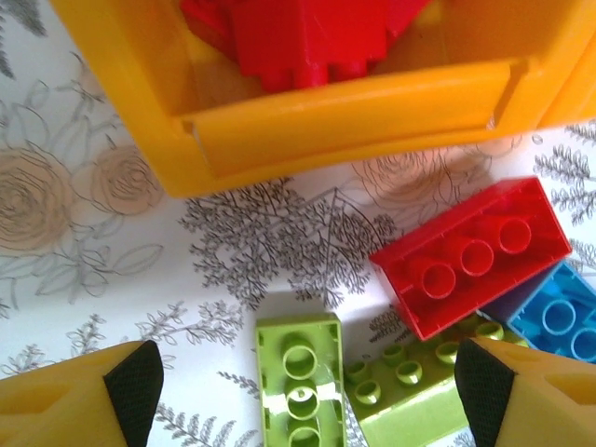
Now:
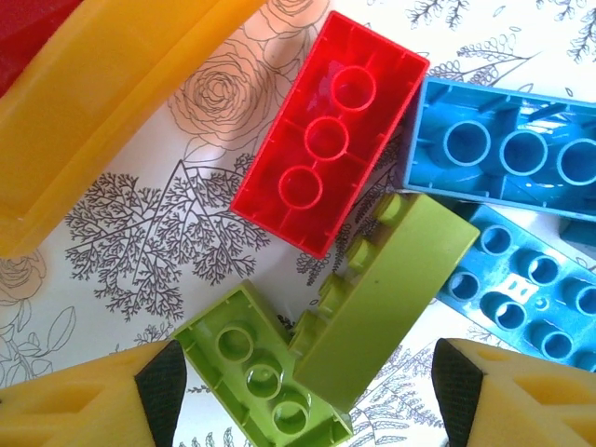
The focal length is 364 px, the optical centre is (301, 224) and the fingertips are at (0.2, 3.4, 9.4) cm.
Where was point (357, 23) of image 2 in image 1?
[545, 195]
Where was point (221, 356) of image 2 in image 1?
[284, 365]
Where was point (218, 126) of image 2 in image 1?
[381, 182]
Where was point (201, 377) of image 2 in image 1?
[257, 375]
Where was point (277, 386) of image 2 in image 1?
[311, 411]
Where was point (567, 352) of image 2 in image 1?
out of view
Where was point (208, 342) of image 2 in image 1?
[273, 346]
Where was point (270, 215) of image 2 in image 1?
[404, 286]
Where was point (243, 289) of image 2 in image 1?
[338, 324]
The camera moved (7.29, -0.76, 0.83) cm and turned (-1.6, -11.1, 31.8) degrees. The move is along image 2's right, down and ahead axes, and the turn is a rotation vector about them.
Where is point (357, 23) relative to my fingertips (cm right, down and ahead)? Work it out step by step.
In image 1: (545, 195)
Lens distortion: small
Without the rotation = (545, 195) rotated by (1.6, 11.1, -31.8) degrees = (595, 13)
Shift in x = 595 - 357 = 238 px
Pixels from centre = 595 - 301 = 294 px
Depth = (focal length * move right - pixels from centre * move ahead) / shift = (364 * 7.29 - 294 * 0.83) / 238 = (2653.56 - 244.02) / 238 = 2409.54 / 238 = 10.1 cm
Right of the camera = (x - centre x) * depth / focal length = (357 - 301) * 10.1 / 364 = 1.6 cm
Down from the camera = (y - centre y) * depth / focal length = (23 - 224) * 10.1 / 364 = -5.6 cm
Offset = (right, down, depth) - fingertips = (1.6, -5.6, 10.1) - (0.2, 3.4, 9.4) = (1.4, -9.0, 0.7) cm
Between the fingers? no
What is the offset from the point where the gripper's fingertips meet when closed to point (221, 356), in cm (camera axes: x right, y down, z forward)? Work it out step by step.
In image 1: (284, 365)
Lens distortion: small
Without the rotation = (284, 365) rotated by (1.6, 11.1, -31.8) degrees = (427, 326)
Shift in x = 427 - 221 = 206 px
Pixels from centre = 427 - 301 = 126 px
Depth = (focal length * move right - pixels from centre * move ahead) / shift = (364 * 7.29 - 126 * 0.83) / 206 = (2653.56 - 104.58) / 206 = 2548.98 / 206 = 12.4 cm
Right of the camera = (x - centre x) * depth / focal length = (221 - 301) * 12.4 / 364 = -2.7 cm
Down from the camera = (y - centre y) * depth / focal length = (356 - 224) * 12.4 / 364 = 4.5 cm
Offset = (right, down, depth) - fingertips = (-2.7, 4.5, 12.4) - (0.2, 3.4, 9.4) = (-2.9, 1.1, 3.0) cm
Between the fingers? no
